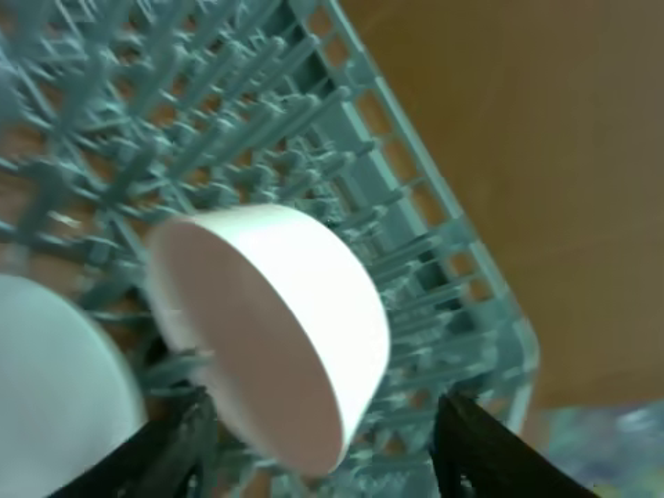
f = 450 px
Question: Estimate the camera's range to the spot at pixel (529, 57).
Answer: 490 mm

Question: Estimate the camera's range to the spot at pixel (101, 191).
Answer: 285 mm

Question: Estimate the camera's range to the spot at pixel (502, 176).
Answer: 544 mm

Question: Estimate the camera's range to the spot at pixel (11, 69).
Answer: 263 mm

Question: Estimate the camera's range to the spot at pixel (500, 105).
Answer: 520 mm

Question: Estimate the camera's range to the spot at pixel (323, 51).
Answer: 437 mm

